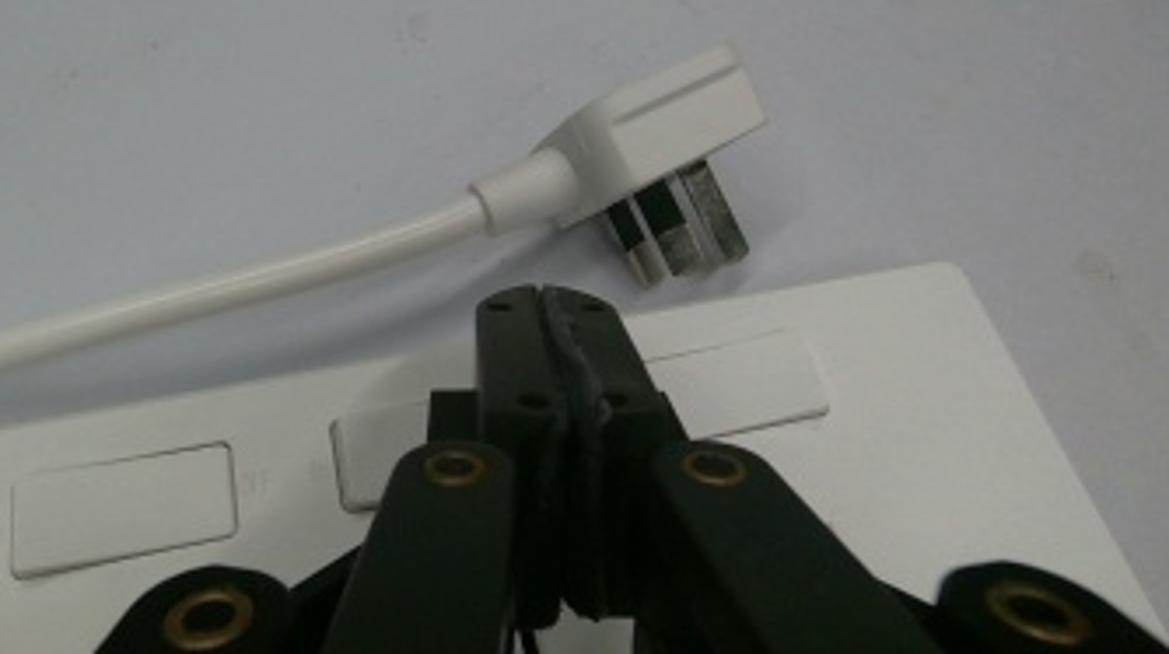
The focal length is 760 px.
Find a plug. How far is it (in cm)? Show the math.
Pixel: (638, 141)
Edge pixels: (626, 90), (702, 263)
Size in pixels = sqrt((702 - 626)^2 + (263 - 90)^2) = 189 px
Real size: about 3.3 cm
Depth = focal length * real size / size in pixels = 760 * 3.3 / 189 = 13.3 cm
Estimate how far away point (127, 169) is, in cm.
15.8
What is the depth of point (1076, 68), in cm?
17.9
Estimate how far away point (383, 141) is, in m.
0.163
